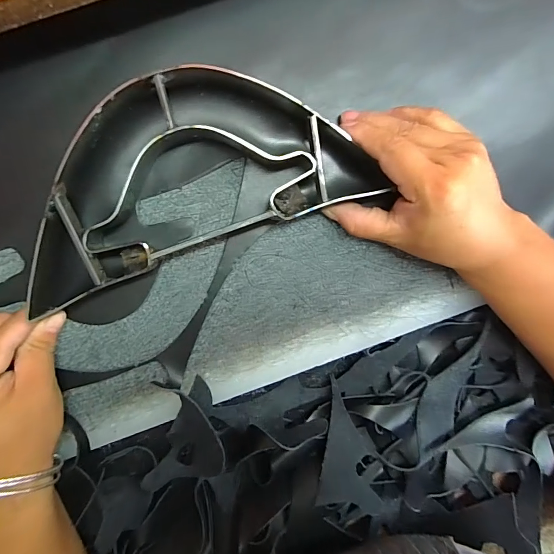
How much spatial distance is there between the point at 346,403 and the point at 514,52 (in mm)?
313

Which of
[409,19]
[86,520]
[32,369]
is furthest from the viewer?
[86,520]

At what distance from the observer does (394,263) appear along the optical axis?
29.6 centimetres

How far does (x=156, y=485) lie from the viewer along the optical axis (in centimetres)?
30.2

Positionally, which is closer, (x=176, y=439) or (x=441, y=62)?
(x=441, y=62)

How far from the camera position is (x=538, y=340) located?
272 mm

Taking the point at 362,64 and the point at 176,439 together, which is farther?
the point at 176,439

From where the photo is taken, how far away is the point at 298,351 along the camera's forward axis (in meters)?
0.30

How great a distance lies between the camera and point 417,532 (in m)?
0.33

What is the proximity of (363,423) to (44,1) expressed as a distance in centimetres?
36.8

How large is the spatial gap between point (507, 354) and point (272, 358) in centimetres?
20.0

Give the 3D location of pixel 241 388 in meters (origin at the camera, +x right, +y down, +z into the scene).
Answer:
(-0.029, 0.090, 0.297)

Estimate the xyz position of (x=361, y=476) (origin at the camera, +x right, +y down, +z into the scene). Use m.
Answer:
(0.071, 0.169, 0.309)

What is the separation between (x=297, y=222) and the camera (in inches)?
11.19

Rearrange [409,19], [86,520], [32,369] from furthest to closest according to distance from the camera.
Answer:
[86,520] → [409,19] → [32,369]

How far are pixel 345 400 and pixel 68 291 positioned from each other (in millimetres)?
241

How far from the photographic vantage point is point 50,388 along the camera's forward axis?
253mm

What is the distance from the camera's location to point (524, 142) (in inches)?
11.63

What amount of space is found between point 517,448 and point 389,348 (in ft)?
0.46

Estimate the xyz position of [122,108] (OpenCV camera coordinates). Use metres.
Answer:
(-0.107, -0.116, 0.252)

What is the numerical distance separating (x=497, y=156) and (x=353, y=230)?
146 millimetres

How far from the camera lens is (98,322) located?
10.87 inches
